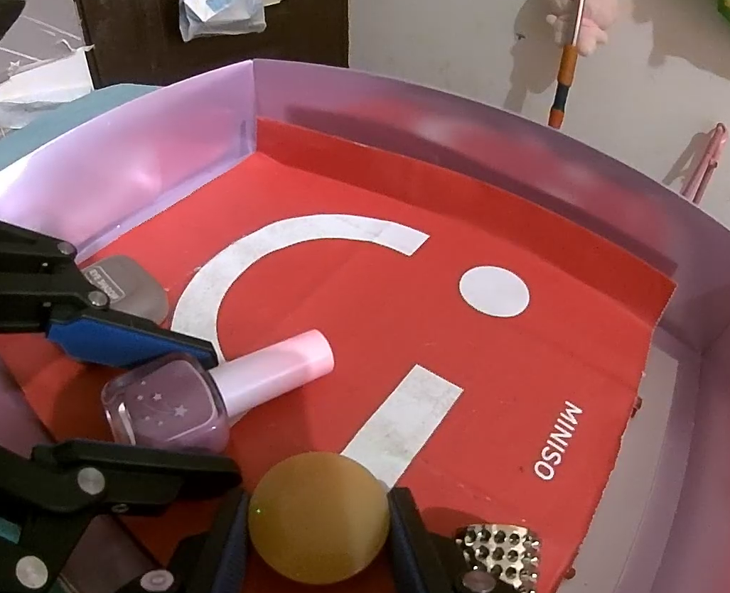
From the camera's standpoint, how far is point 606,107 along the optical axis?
896 millimetres

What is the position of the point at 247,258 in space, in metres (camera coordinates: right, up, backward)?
(-0.055, 0.019, -0.203)

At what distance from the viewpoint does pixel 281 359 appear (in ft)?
0.462

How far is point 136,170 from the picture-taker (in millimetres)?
219

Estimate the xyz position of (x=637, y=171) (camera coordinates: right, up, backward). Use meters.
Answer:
(0.121, 0.062, -0.162)

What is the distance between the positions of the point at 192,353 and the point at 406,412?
77 mm

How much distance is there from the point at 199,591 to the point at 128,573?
2.32 inches

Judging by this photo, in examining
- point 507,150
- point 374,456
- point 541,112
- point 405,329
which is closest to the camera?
point 374,456

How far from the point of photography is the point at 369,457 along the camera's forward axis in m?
0.133

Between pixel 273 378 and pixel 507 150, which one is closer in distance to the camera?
pixel 273 378

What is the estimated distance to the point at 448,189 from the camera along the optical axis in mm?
218

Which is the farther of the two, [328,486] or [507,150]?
[507,150]

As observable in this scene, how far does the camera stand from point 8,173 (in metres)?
0.155

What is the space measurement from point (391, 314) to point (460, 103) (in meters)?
0.113

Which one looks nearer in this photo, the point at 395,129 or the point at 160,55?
the point at 395,129

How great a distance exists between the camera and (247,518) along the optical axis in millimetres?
100

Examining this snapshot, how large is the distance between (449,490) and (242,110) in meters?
0.255

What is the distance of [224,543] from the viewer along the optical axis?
0.263 feet

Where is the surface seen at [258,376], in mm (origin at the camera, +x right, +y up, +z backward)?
(-34, -25, -135)

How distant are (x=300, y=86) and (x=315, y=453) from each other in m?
0.219

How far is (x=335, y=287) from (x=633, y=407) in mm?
136

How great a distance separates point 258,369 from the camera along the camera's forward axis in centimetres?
13.7

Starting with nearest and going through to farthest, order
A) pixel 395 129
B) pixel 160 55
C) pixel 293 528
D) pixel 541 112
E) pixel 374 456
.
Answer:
pixel 293 528
pixel 374 456
pixel 395 129
pixel 160 55
pixel 541 112
